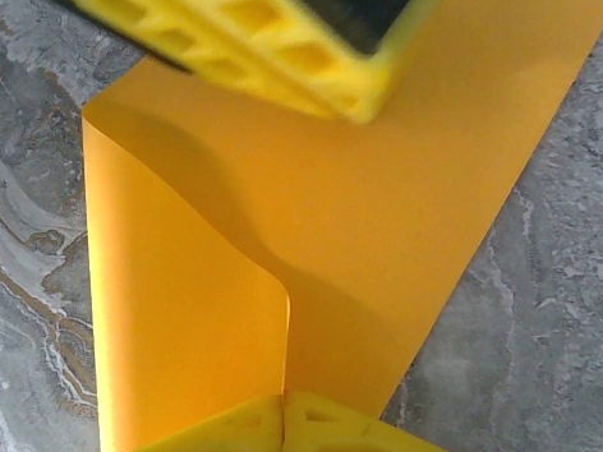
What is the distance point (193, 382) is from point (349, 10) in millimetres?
77

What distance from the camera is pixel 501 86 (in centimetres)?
11.7

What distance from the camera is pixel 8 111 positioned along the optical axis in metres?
0.136

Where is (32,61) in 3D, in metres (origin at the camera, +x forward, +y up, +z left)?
(0.140, 0.048, 0.078)

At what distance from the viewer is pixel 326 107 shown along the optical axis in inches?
3.89

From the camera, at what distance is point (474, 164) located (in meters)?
0.113

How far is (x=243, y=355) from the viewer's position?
0.104 m

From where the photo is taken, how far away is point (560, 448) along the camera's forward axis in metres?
0.098

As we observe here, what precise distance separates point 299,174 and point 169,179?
1.21 inches

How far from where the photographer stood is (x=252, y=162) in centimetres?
11.7

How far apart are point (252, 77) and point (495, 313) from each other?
7.0 cm

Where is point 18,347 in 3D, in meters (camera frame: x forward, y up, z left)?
(0.115, -0.029, 0.068)

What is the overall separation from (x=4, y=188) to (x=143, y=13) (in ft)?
0.245

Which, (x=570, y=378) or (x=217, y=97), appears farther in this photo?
(x=217, y=97)

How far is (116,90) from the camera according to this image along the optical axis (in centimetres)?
12.8

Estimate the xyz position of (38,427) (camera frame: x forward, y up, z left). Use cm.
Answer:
(10.9, -4.6, 6.0)

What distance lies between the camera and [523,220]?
0.367 ft

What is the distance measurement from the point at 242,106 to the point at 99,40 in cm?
5.3

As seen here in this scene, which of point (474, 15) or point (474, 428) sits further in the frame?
point (474, 15)

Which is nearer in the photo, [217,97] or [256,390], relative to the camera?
[256,390]
